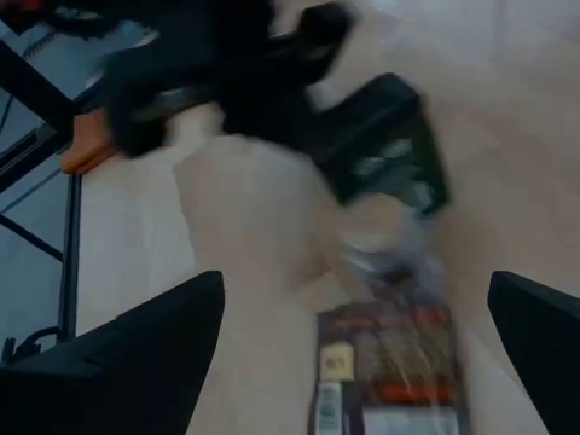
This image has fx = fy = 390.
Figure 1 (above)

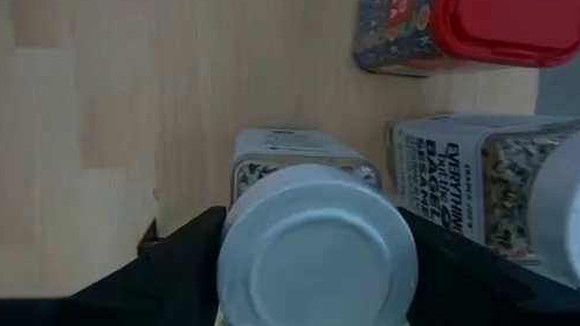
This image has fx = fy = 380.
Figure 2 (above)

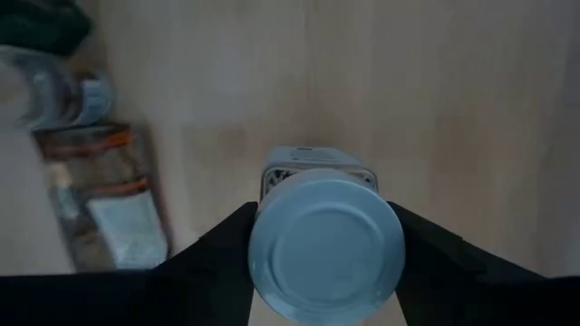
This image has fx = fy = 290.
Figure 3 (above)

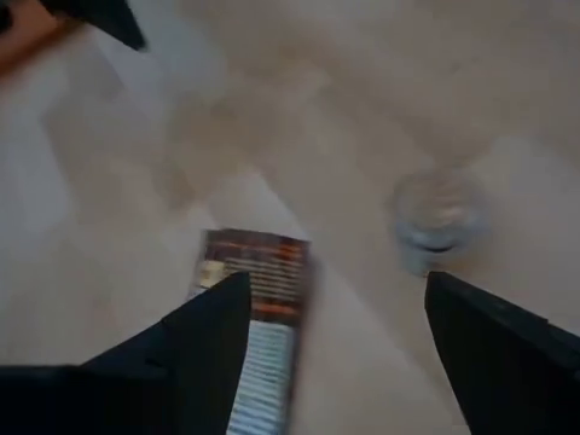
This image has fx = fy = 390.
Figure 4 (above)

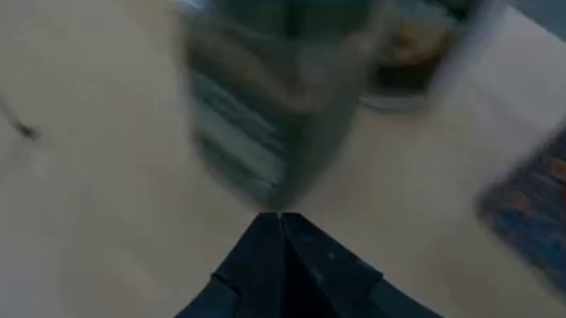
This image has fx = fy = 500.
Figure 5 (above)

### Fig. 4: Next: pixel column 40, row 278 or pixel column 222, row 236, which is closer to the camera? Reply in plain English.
Comparing how far pixel column 40, row 278 and pixel column 222, row 236 are from the camera, the nearer is pixel column 222, row 236.

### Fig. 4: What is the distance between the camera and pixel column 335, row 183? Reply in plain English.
Pixel column 335, row 183 is at a depth of 25.2 cm.

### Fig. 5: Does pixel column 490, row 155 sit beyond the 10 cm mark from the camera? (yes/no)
yes

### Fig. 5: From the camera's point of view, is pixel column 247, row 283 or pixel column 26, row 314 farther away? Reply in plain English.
Between pixel column 26, row 314 and pixel column 247, row 283, the object deeper in the scene is pixel column 26, row 314.

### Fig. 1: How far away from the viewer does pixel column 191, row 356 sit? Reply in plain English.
The camera sees pixel column 191, row 356 at a depth of 8.7 cm.

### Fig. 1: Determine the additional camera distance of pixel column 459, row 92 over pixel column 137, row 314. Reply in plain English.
Pixel column 459, row 92 is more remote from the camera than pixel column 137, row 314 by 19.3 cm.

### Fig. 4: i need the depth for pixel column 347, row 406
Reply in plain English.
Pixel column 347, row 406 is at a depth of 19.5 cm.

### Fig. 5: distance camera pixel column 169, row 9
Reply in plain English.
The depth of pixel column 169, row 9 is 22.4 cm.

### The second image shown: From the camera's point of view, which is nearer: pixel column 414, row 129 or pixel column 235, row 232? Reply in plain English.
Weighing pixel column 414, row 129 against pixel column 235, row 232 for camera distance, the nearer is pixel column 235, row 232.

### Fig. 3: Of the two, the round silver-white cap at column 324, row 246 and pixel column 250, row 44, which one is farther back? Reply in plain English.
Between pixel column 250, row 44 and the round silver-white cap at column 324, row 246, the one that lies farther from the camera is pixel column 250, row 44.

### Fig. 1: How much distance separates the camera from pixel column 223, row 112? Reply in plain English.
The distance between the lens and pixel column 223, row 112 is 24.2 cm.

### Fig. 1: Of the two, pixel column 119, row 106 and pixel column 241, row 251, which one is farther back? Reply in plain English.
Of pixel column 119, row 106 and pixel column 241, row 251, the more remote from the camera is pixel column 241, row 251.

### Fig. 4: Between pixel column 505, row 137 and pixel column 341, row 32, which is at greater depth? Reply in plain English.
Checking pixel column 505, row 137 against pixel column 341, row 32, the farther from the camera turns out to be pixel column 341, row 32.

